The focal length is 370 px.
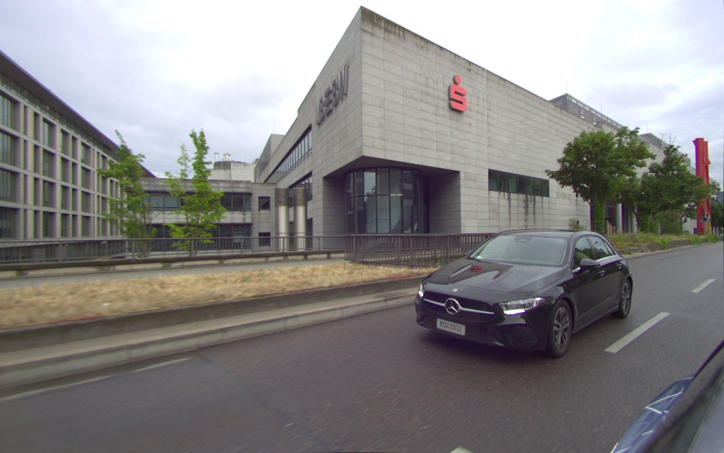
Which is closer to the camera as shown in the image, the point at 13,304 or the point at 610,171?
the point at 13,304

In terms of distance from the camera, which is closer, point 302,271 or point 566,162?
point 302,271

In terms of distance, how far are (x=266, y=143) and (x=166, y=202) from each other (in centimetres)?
2176

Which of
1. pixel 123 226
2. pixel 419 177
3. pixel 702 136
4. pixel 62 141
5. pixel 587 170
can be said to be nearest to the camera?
pixel 123 226

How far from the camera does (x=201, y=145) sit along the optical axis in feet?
64.9

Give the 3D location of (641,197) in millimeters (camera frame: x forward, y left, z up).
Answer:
(34808, -26414, 2187)

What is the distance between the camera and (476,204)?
2575 cm

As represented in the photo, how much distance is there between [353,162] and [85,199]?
191 feet

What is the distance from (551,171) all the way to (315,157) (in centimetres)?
1814

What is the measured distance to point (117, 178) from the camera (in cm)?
1781

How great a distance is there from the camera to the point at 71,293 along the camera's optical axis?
6.68 meters

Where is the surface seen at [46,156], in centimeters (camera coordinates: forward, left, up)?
(4796, 3973, 805)

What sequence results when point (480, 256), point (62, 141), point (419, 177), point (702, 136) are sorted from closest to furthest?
1. point (480, 256)
2. point (419, 177)
3. point (62, 141)
4. point (702, 136)

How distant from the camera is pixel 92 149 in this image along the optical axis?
205 ft

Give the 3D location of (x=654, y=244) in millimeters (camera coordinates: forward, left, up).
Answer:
(20421, -16246, -1166)

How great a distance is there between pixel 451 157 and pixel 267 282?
19163mm

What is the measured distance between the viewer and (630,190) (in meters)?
34.9

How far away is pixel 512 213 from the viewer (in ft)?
95.2

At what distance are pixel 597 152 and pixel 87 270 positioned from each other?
29346mm

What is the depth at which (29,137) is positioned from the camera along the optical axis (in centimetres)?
4185

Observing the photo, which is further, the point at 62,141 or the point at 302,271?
the point at 62,141

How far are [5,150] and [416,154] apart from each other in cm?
4240

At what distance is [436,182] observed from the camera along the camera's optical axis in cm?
2756
